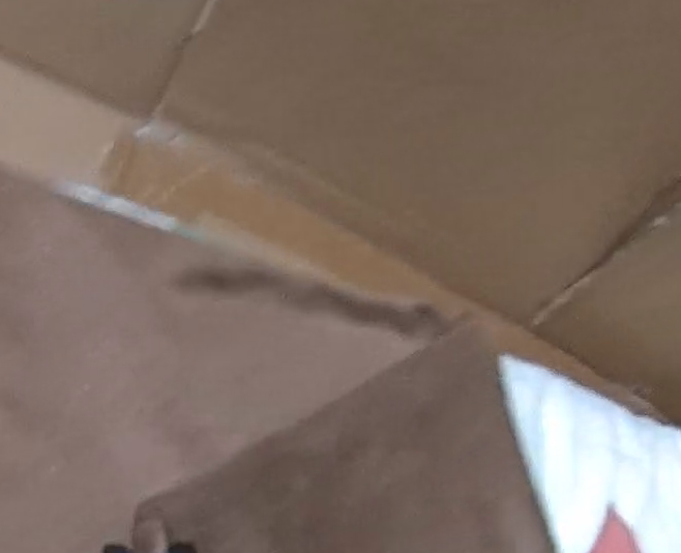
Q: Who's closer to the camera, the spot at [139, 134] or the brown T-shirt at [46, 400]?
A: Closer: the brown T-shirt at [46, 400]
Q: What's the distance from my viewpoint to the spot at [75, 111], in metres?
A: I'd estimate 0.311m.
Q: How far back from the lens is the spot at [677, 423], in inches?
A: I'd estimate 17.5in.
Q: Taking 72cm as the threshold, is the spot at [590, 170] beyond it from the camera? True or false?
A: false
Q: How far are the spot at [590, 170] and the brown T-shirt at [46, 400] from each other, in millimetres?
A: 254mm
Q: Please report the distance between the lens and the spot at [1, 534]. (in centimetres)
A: Roughly 15.8cm.
